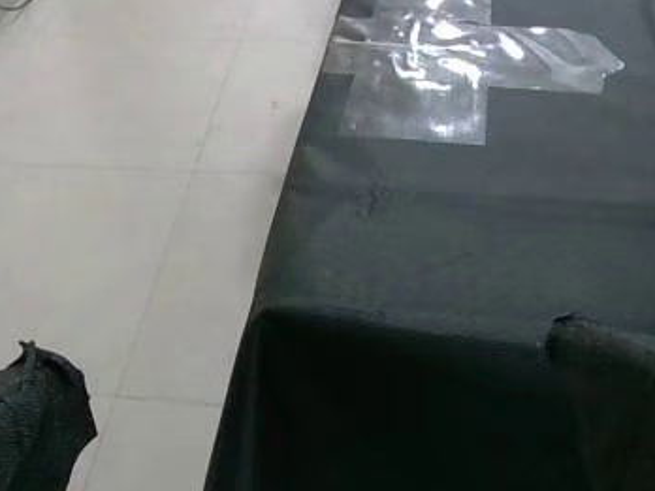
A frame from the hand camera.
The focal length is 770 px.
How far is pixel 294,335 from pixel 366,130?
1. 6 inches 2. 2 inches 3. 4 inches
3.
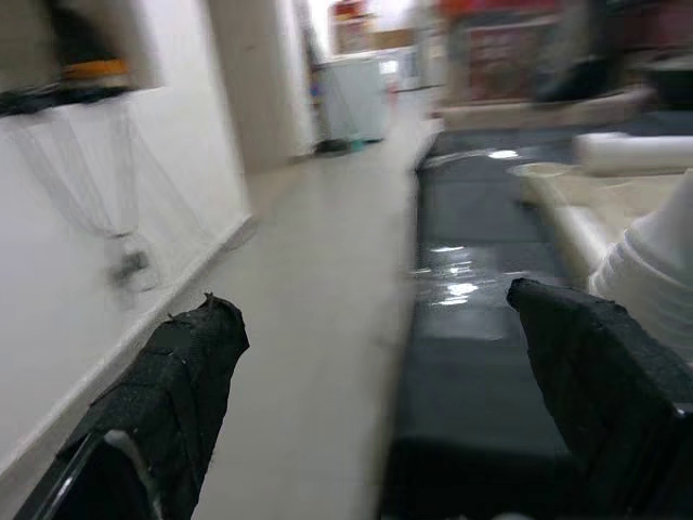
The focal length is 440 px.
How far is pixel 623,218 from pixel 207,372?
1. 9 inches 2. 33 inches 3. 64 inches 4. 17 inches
4.
